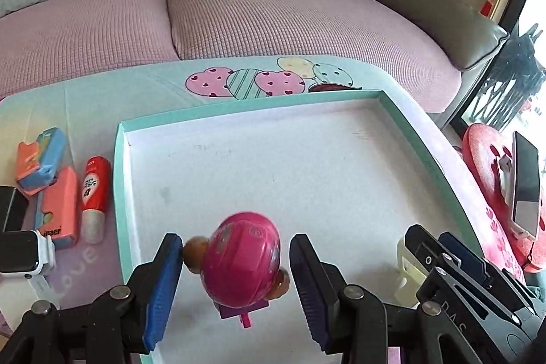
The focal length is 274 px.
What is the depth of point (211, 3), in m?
0.491
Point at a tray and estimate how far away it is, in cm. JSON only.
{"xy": [121, 202], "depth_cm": 18.6}
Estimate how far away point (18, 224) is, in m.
0.181
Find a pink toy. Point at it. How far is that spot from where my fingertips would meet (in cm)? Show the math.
Where the fingertips would meet: at (233, 242), depth ~ 13.1 cm
Pink toy: at (242, 273), depth ~ 9.6 cm
Forward = object depth - fingertip depth = 9.6 - 13.1 = -3.5 cm
Right of the fingertips ~ 0.3 cm
Down from the fingertips ~ 0.2 cm
Total distance = sqrt(forward**2 + right**2 + down**2) = sqrt((-3.5)**2 + 0.3**2 + 0.2**2) = 3.5 cm
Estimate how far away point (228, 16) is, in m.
0.449
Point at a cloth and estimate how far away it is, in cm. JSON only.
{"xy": [84, 258], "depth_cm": 18.3}
